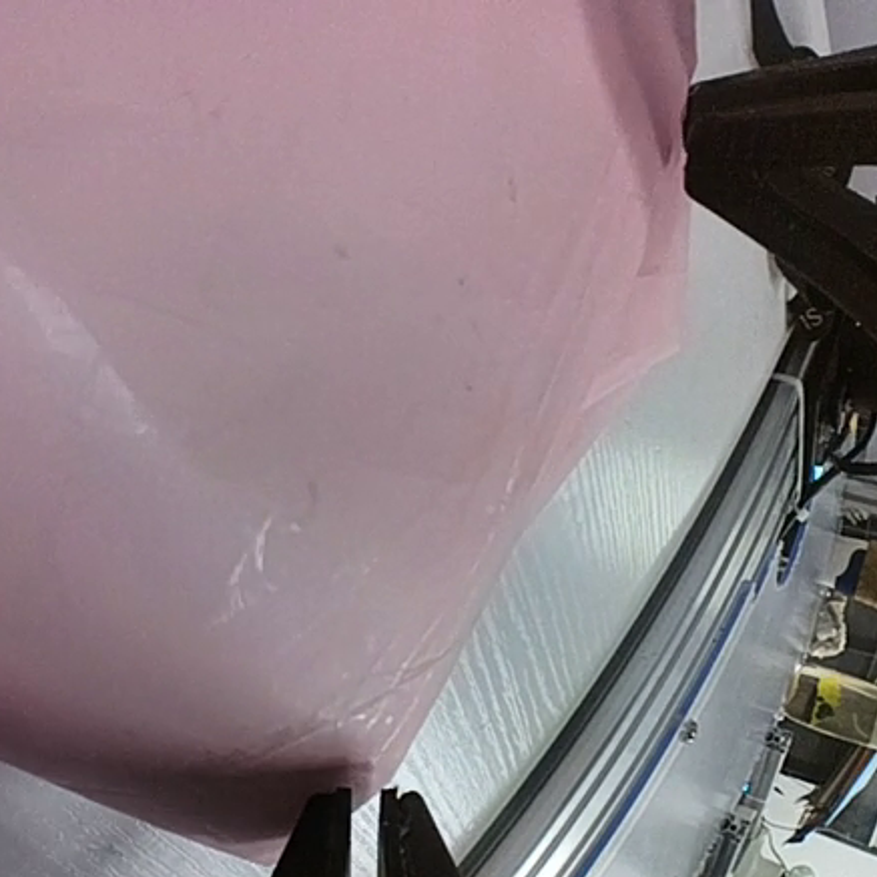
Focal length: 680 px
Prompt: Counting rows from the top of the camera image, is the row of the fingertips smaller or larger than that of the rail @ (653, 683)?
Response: larger

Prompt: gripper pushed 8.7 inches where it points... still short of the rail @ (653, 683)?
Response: no

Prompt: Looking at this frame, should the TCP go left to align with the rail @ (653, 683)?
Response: no

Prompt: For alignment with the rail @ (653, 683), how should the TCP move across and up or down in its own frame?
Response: 3.9 inches to the right and 3.1 inches down

